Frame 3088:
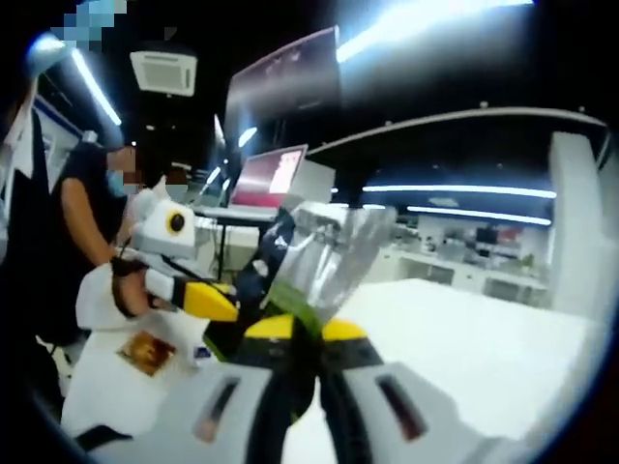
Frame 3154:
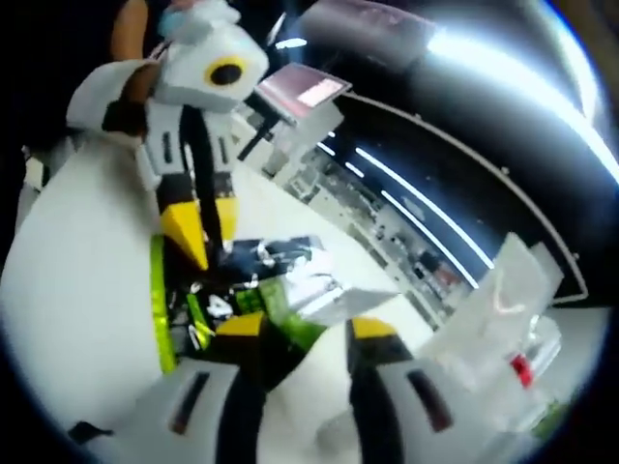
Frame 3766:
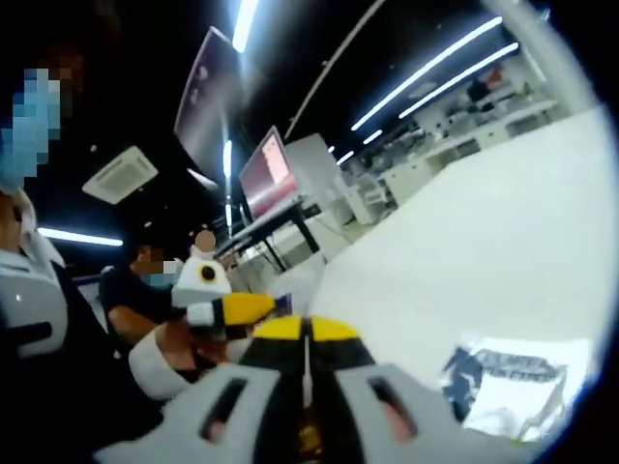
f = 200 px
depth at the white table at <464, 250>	7.9 in
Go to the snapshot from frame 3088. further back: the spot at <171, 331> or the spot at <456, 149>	the spot at <456, 149>
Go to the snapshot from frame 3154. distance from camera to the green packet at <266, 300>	5.1 in
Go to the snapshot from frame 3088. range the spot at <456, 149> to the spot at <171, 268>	150.6 in
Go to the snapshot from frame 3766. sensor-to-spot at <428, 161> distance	82.0 in
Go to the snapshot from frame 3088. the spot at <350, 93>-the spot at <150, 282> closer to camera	the spot at <150, 282>
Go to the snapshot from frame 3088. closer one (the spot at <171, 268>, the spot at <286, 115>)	the spot at <171, 268>
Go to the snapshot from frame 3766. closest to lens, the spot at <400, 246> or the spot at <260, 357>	the spot at <260, 357>
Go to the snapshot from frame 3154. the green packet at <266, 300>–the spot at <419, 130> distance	145.2 in
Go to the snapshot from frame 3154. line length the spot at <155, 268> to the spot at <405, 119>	150.4 in
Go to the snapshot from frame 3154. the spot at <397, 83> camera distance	86.4 in
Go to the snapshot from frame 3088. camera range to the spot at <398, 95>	78.0 in
